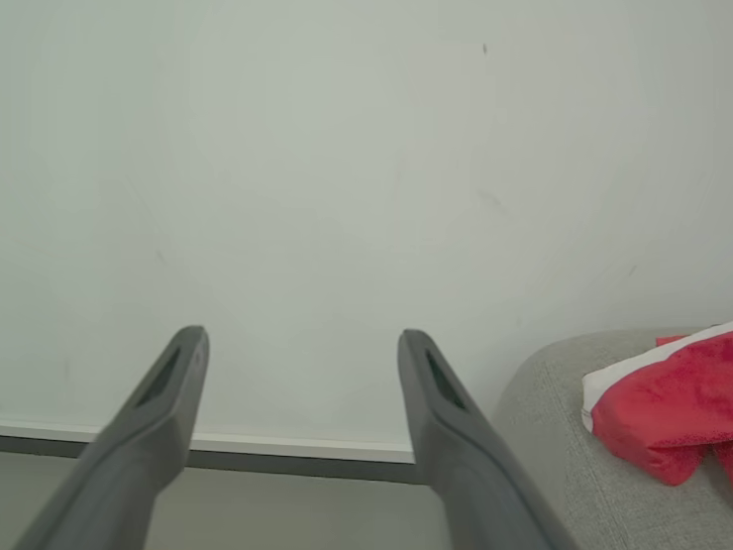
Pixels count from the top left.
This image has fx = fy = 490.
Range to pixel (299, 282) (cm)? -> 63.0 cm, roughly.
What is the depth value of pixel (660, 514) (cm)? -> Roughly 29.1 cm.
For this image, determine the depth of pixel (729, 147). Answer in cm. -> It's 53.8 cm away.
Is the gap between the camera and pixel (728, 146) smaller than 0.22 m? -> No
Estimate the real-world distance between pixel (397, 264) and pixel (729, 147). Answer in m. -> I'd say 0.360 m.
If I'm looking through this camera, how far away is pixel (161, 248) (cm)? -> 62.5 cm or so.
